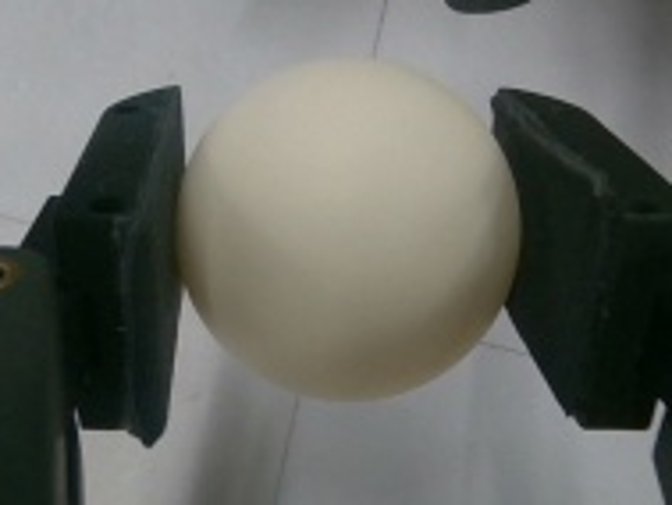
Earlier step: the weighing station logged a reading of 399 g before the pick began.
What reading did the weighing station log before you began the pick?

399 g

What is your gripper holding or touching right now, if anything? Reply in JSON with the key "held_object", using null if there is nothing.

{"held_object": "cream ball"}

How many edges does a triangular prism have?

A triangular prism has nine edges.

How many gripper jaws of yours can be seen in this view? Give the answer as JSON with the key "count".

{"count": 2}

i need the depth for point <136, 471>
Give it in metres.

It's 0.131 m away.

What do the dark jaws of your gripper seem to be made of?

Black plastic or rubber

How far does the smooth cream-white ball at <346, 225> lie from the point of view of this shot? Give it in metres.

I'd say 0.072 m.

